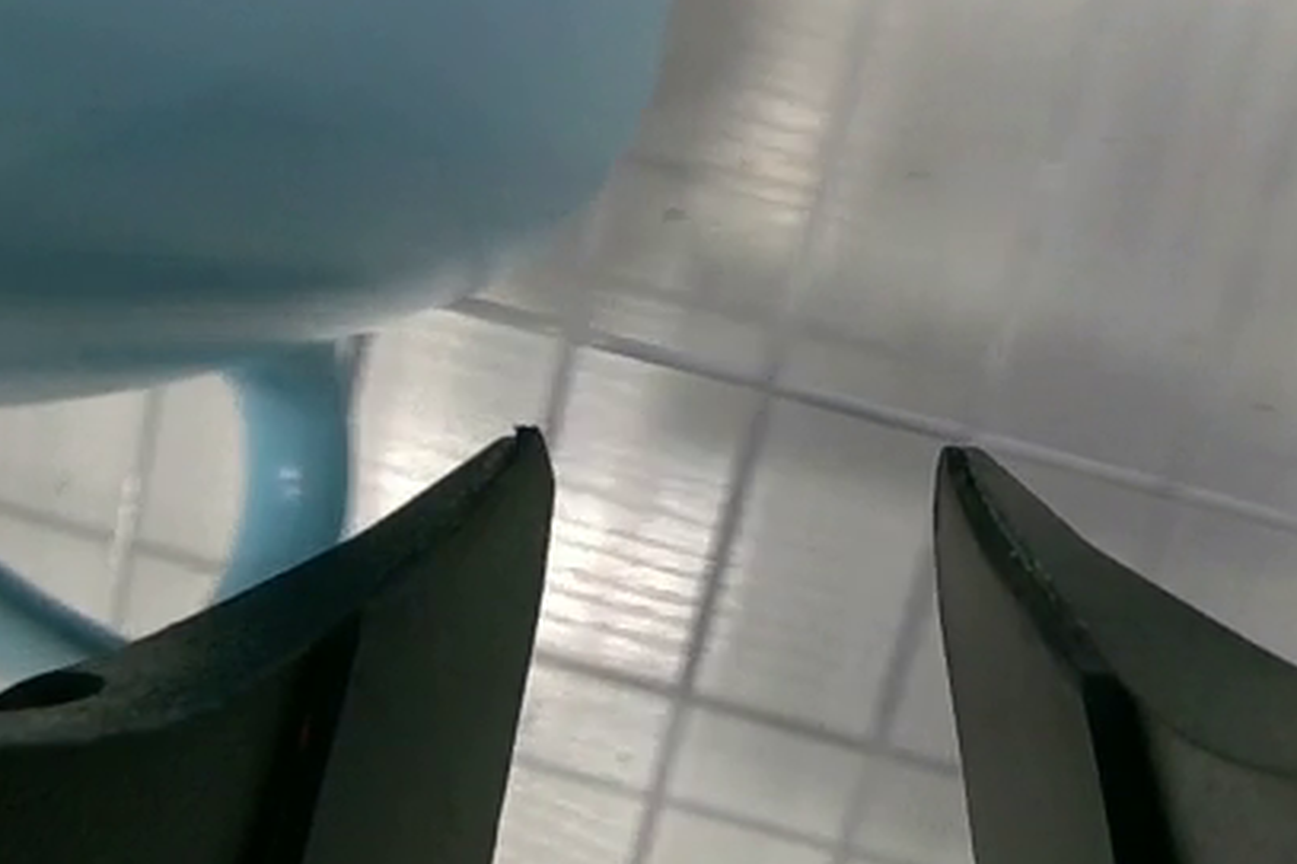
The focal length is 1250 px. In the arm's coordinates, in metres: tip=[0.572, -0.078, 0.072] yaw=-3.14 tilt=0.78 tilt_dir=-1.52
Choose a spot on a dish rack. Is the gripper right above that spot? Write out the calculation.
Dish rack: at (1234, 113)
Going straight down, the gripper lands at: (768, 395)
Gap right in the picture ≈ 0.071 m
Gap up in the picture ≈ 0.046 m
Picture right, in the arm's axes = (cos(yaw), sin(yaw)) = (cos(-3.14), sin(-3.14)) = (-1.000, -0.002)
Picture up, in the arm's axes = (-sin(yaw), cos(yaw)) = (0.002, -1.000)
Move = gap right × picture right + gap up × picture up = 0.071 × (-1.000, -0.002) + 0.046 × (0.002, -1.000) = (-0.071, -0.046) m
Target = tip + move = (0.572, -0.078) + (-0.071, -0.046) = (0.501, -0.124) m
Length of the move = √((-0.071)² + (-0.046)²) = 0.085 m
Lined up (within 0.02 m)? 0.085 ≥ 0.02, so no
